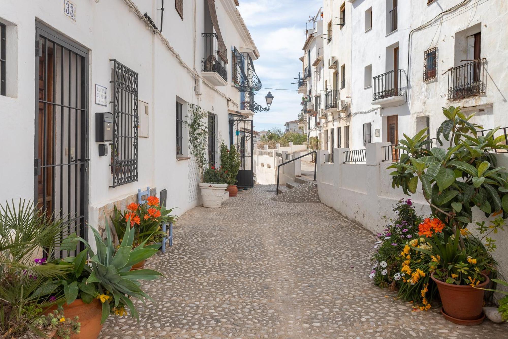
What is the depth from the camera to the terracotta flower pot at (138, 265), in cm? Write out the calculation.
Edge pixels: (130, 269), (145, 262)
Actual size parallel to the image plane ≈ 19.5 cm
Apparent size = sqrt((145 - 130)^2 + (269 - 262)^2) = 17 px
Focal length ≈ 390 px
Depth = focal length * actual size / apparent size = 390 * 19.5 / 17 = 447.4 cm
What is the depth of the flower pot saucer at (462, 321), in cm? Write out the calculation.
Edge pixels: (440, 312), (485, 317)
Actual size parallel to the image plane ≈ 38.8 cm
Apparent size = sqrt((485 - 440)^2 + (317 - 312)^2) = 45 px
Depth = focal length * actual size / apparent size = 390 * 38.8 / 45 = 336.3 cm
